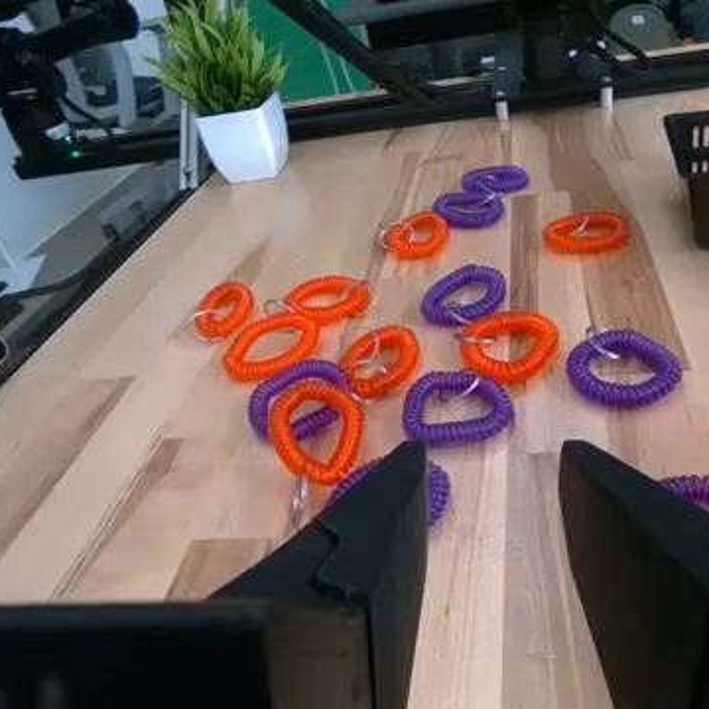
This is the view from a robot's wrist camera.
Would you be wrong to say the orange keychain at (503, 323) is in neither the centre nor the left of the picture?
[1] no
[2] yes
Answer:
1
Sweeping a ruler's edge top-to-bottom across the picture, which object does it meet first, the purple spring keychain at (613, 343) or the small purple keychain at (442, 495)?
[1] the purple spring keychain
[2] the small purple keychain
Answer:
1
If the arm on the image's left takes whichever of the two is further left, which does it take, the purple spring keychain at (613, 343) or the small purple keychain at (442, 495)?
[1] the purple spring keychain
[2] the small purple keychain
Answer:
2
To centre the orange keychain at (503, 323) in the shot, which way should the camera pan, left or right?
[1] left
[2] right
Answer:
2
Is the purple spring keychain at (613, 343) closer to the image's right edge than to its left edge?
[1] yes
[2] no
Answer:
1
